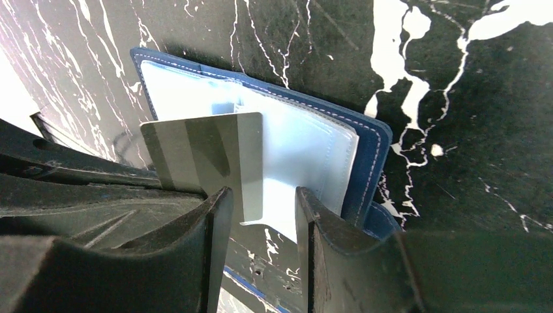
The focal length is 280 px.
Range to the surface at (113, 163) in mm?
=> 143 mm
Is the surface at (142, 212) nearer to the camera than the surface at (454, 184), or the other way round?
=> The surface at (454, 184)
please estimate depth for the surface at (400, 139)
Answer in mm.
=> 106 mm
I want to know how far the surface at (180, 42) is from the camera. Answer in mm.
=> 156 mm
